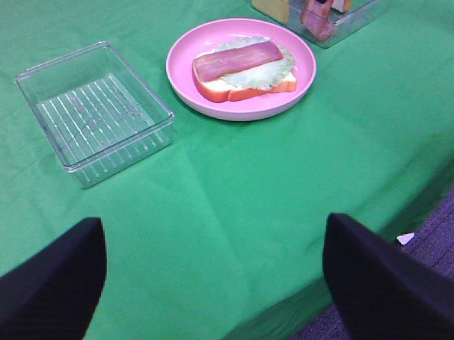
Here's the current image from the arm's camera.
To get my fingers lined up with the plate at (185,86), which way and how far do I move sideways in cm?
Left: 3.4 cm

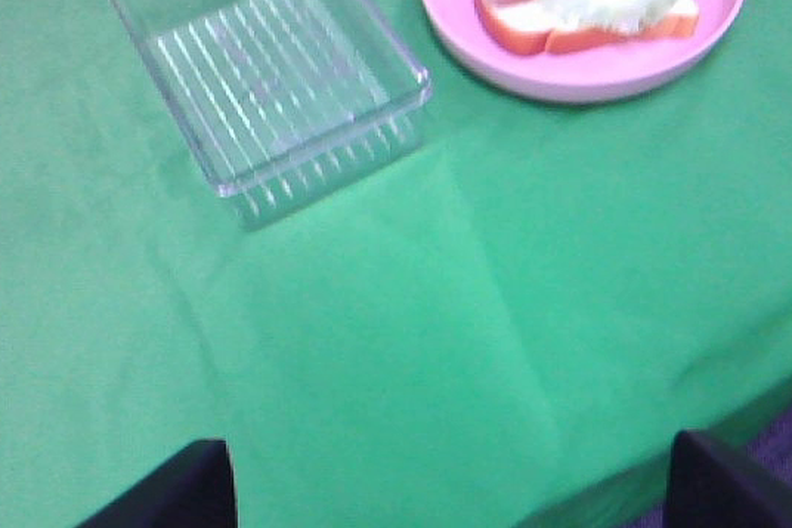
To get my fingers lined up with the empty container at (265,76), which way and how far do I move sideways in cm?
Left: 11.3 cm

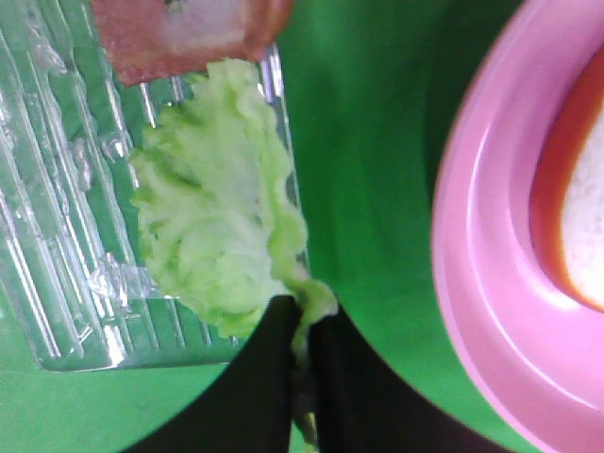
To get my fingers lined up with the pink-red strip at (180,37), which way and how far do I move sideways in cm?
Left: 3.6 cm

